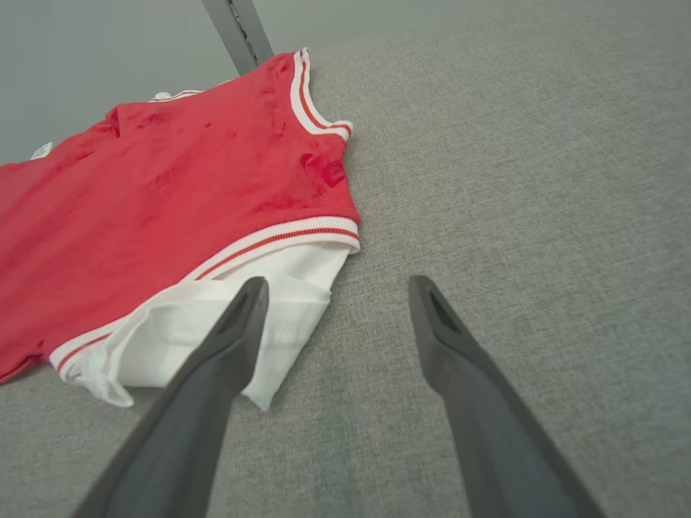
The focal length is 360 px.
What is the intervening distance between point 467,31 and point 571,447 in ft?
0.90

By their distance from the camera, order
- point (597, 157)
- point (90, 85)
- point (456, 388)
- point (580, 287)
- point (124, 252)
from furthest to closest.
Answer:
1. point (90, 85)
2. point (124, 252)
3. point (597, 157)
4. point (580, 287)
5. point (456, 388)

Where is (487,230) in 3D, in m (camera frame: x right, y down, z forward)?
(0.059, -0.012, 0.151)

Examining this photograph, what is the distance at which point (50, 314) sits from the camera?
177 millimetres

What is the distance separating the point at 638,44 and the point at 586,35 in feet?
0.10

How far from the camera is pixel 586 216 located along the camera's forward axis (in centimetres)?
14.4

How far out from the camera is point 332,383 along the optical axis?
0.427ft

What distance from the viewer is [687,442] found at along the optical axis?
97mm

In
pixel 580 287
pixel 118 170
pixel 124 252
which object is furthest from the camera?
pixel 118 170

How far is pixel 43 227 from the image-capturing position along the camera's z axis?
235mm

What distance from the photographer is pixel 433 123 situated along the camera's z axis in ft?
0.66

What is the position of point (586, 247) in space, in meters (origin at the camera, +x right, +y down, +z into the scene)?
(0.090, -0.004, 0.137)

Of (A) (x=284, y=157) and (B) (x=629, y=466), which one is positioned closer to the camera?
(B) (x=629, y=466)

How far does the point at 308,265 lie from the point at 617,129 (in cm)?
15.4

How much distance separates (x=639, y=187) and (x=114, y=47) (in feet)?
2.36

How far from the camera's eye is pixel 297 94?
247 millimetres

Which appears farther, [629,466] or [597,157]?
[597,157]

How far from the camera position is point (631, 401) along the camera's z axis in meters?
0.11

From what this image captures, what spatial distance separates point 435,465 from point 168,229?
0.581 ft

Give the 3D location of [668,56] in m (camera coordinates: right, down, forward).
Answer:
(0.171, -0.107, 0.188)

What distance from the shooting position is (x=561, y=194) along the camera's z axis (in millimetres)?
153

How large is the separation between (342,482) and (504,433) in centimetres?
7.0
